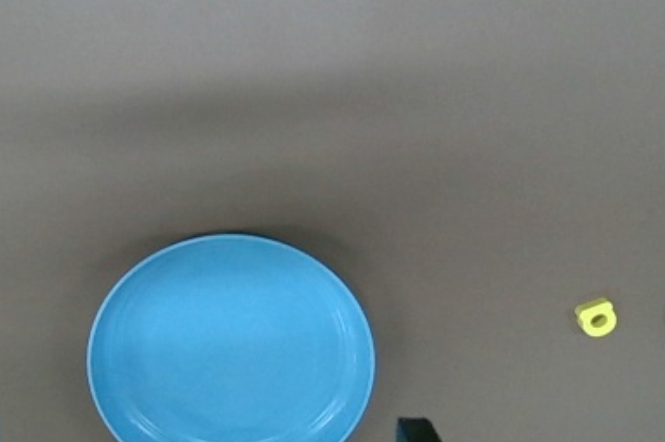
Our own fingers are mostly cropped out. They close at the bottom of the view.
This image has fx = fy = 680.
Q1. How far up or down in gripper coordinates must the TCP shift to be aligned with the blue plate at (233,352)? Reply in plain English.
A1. The up/down move of the end effector in its own frame that lines it up with the blue plate at (233,352) is 4 inches down.

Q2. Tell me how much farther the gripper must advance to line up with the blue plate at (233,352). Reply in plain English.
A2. The along-axis distance from the fingertips to the blue plate at (233,352) works out to 12 inches.

